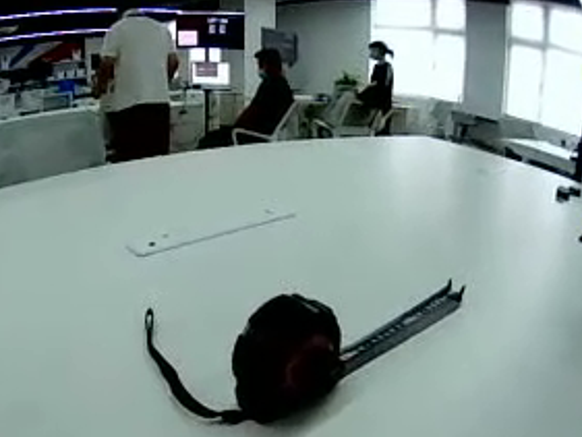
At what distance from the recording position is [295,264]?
0.589 m

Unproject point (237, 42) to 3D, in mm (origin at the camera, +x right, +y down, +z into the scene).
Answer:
(-468, -1757, 4053)

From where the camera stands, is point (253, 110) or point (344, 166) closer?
point (344, 166)

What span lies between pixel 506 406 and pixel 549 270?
1.405ft

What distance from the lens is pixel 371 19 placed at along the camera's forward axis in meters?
6.498

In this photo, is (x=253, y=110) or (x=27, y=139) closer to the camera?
(x=27, y=139)

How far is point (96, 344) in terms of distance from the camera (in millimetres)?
376

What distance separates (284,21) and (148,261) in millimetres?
8017

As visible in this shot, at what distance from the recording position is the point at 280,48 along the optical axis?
15.503ft

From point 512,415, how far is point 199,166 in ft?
3.171

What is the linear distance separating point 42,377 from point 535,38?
6.223 metres

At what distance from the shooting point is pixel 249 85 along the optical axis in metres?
4.649

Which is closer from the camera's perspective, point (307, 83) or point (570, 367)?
point (570, 367)

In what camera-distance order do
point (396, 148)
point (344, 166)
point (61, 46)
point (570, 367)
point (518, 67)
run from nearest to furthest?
point (570, 367) → point (344, 166) → point (396, 148) → point (518, 67) → point (61, 46)

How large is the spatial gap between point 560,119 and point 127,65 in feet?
16.121

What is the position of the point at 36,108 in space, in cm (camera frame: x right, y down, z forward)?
(-328.4, -162.4, 500.7)

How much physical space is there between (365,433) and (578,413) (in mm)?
232

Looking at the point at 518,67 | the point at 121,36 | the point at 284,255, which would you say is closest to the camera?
the point at 284,255

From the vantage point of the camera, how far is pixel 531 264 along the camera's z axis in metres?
0.681

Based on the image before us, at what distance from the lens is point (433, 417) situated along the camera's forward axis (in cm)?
32.3

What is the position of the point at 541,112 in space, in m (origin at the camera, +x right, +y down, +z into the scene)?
(3.260, -1.503, 4.898)

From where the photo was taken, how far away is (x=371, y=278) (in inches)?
22.18

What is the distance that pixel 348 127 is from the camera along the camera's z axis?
4338mm
